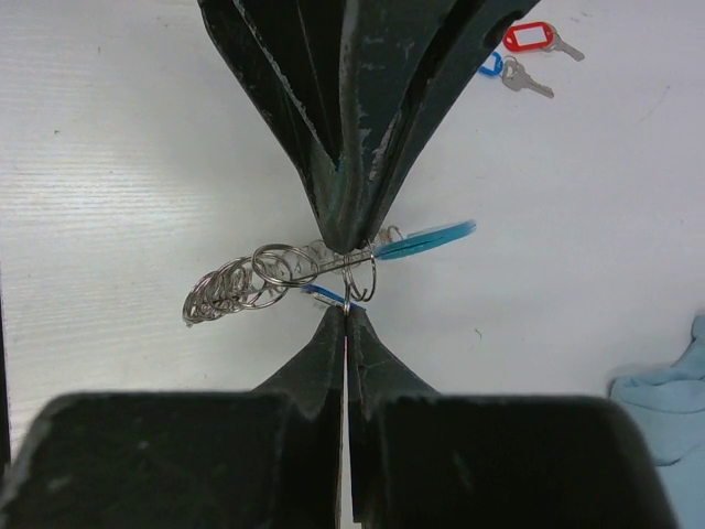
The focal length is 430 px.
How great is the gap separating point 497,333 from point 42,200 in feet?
1.047

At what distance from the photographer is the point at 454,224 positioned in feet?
1.078

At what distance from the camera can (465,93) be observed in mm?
340

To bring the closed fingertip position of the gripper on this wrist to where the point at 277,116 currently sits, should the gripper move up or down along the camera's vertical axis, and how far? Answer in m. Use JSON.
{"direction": "up", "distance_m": 0.060}

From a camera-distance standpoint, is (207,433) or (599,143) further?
(599,143)

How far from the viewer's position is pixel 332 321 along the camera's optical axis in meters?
0.125

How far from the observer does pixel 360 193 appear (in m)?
0.109

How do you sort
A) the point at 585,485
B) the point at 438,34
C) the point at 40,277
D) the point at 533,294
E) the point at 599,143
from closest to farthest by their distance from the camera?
the point at 585,485 < the point at 438,34 < the point at 40,277 < the point at 533,294 < the point at 599,143

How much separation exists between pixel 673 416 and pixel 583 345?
0.077 meters

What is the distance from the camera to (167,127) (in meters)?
0.272

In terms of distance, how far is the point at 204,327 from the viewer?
0.886 ft

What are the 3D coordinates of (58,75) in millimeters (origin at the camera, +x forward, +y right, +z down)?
(256, -177, -115)

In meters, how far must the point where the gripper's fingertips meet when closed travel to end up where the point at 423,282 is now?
0.177

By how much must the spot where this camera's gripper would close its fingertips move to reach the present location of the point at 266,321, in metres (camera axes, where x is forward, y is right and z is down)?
(0.132, -0.055, 0.019)

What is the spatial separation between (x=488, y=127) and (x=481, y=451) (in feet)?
1.153

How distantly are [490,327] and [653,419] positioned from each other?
142 mm

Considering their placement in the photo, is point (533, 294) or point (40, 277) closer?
point (40, 277)

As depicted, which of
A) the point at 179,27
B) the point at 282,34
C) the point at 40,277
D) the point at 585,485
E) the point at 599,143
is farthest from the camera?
the point at 599,143

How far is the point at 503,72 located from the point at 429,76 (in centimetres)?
31.6

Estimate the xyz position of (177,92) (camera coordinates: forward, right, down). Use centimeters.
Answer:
(27.5, -11.3, -11.2)

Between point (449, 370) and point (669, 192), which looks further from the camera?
point (669, 192)

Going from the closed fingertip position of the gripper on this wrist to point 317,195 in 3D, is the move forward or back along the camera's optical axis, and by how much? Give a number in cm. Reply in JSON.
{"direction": "back", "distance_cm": 1.9}

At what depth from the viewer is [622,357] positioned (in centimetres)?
36.9

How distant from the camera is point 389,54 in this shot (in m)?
0.069

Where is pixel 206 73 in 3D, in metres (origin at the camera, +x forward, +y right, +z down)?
(0.282, -0.096, -0.127)

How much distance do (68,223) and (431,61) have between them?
0.251m

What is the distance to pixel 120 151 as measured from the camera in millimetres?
263
